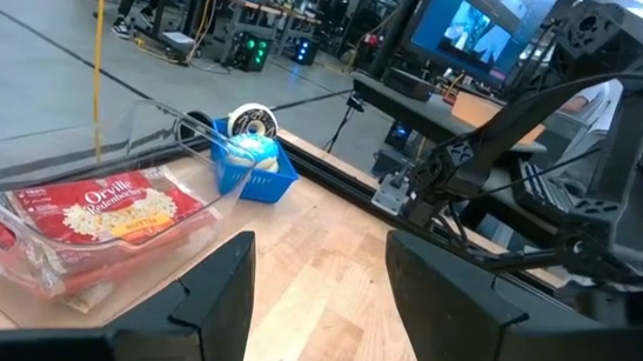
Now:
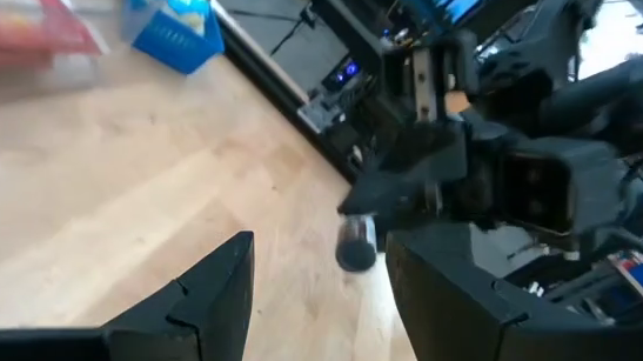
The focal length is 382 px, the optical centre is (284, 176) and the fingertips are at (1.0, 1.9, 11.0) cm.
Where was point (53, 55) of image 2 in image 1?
[189, 235]
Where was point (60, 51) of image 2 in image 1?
[192, 230]
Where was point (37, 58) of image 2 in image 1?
[180, 241]
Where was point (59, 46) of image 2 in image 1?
[191, 228]
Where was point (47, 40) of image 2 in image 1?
[184, 227]
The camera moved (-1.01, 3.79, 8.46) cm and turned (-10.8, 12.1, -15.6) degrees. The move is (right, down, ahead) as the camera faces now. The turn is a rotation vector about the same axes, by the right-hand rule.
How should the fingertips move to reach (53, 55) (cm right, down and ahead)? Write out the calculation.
Match in image 1: (189, 235)
Lens distortion: small
With the camera's turn undone = (189, 235) rotated by (10.8, -12.1, 15.6) degrees = (95, 124)
Parallax in y = 124 - 55 = 69 px
Pixels from centre = 124 - 176 = -52 px
Depth = (focal length * move down - pixels from centre * move ahead) / parallax = (382 * 3.79 - (-52) * 8.46) / 69 = (1447.78 - (-439.92)) / 69 = 1887.7 / 69 = 27.4 cm
Right of the camera ≈ -16.7 cm
Down from the camera ≈ -8.8 cm
Offset = (right, down, depth) - fingertips = (-16.7, -8.8, 27.4) - (1.0, 1.9, 11.0) = (-17.7, -10.7, 16.4) cm
If I closed now, would that point be between the fingertips? no
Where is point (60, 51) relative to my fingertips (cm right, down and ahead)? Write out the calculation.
Match in image 1: (192, 230)
Lens distortion: small
With the camera's turn undone = (192, 230) rotated by (10.8, -12.1, 15.6) degrees = (100, 119)
Parallax in y = 119 - 51 = 68 px
Pixels from centre = 119 - 176 = -57 px
Depth = (focal length * move down - pixels from centre * move ahead) / parallax = (382 * 3.79 - (-57) * 8.46) / 68 = (1447.78 - (-482.22)) / 68 = 1930 / 68 = 28.4 cm
Right of the camera ≈ -16.8 cm
Down from the camera ≈ -9.4 cm
Offset = (right, down, depth) - fingertips = (-16.8, -9.4, 28.4) - (1.0, 1.9, 11.0) = (-17.8, -11.3, 17.4) cm
If I closed now, would that point be between the fingertips? no
